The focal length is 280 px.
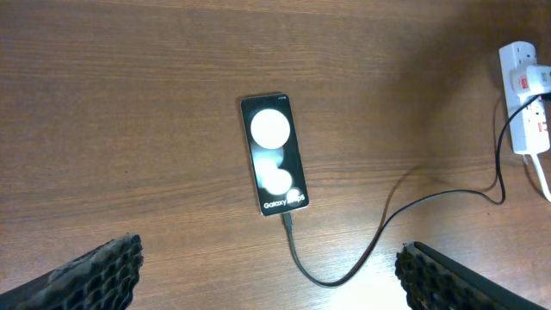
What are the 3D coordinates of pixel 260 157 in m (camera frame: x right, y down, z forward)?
(-0.022, 0.002, 0.390)

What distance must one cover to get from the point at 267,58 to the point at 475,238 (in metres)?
0.463

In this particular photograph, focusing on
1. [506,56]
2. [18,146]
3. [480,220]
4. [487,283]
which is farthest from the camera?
[506,56]

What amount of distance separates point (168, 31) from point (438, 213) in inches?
19.87

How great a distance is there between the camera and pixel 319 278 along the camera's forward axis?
15.80 inches

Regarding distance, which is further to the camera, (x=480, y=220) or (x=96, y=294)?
(x=480, y=220)

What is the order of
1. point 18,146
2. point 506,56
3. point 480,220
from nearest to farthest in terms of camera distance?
1. point 18,146
2. point 480,220
3. point 506,56

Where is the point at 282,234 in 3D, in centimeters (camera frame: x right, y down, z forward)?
(1.0, 11.2, 39.4)

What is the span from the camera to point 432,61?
0.493 m

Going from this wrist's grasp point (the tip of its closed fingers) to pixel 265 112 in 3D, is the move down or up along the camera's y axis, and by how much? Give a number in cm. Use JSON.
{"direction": "up", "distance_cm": 9.5}

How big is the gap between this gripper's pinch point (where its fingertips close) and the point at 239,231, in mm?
297

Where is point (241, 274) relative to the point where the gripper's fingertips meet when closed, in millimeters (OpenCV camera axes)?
(-46, 126, 280)

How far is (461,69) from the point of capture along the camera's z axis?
1.663 feet

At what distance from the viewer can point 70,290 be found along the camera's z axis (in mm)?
64

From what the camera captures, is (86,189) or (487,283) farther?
(86,189)

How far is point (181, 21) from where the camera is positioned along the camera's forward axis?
1.276 ft

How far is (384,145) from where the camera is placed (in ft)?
1.473

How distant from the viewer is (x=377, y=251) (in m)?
0.428

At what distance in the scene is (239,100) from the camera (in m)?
0.398

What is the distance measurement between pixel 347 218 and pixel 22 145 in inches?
16.97

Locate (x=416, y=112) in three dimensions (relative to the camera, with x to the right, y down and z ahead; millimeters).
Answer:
(238, -73, 472)

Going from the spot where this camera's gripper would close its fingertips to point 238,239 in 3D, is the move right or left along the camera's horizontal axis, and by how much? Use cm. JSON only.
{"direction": "left", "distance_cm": 5.0}

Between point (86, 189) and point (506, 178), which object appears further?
point (506, 178)

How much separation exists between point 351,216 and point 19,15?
51.0cm

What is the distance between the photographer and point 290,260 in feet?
1.290

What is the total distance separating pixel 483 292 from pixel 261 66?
0.391 meters

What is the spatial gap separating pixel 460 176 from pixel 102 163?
554 millimetres
